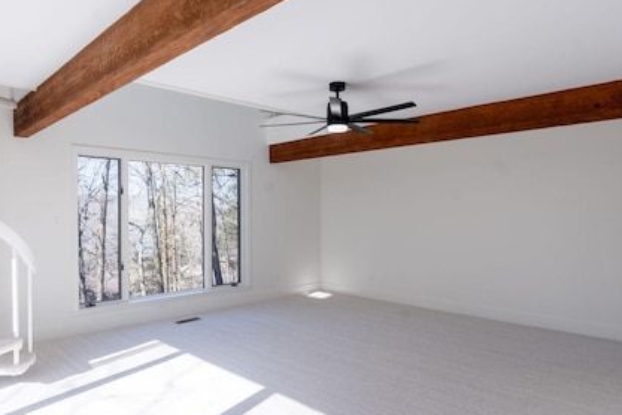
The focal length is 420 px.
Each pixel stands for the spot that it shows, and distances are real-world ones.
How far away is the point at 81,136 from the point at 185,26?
3.43 metres

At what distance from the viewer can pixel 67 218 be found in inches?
179

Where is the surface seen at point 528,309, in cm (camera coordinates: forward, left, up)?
(545, -268, -128)

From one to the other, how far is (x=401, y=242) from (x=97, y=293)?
4352 millimetres

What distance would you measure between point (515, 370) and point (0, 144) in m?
5.36

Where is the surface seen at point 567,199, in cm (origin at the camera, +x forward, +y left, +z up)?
(521, -298, 9)

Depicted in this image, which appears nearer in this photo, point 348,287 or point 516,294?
point 516,294

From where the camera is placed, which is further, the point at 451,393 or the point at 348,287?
the point at 348,287

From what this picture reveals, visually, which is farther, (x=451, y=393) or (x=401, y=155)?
(x=401, y=155)

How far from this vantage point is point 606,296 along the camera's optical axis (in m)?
4.93

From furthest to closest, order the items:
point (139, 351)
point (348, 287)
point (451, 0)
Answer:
point (348, 287), point (139, 351), point (451, 0)

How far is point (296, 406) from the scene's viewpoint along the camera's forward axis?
2950mm

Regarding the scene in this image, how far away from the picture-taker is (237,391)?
317 cm

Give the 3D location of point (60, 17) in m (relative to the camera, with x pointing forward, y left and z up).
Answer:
(2.37, 1.45, 1.10)

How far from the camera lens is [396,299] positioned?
6.66 metres

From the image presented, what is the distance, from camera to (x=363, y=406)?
3.00 meters

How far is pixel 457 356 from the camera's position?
4186 millimetres

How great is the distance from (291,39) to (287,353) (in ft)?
9.36

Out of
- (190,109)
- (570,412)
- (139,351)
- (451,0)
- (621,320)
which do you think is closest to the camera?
(451,0)

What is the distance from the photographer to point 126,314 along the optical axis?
4.98m

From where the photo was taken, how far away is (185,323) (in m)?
5.15

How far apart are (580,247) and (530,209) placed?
2.24 feet

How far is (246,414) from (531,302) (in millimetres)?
4106
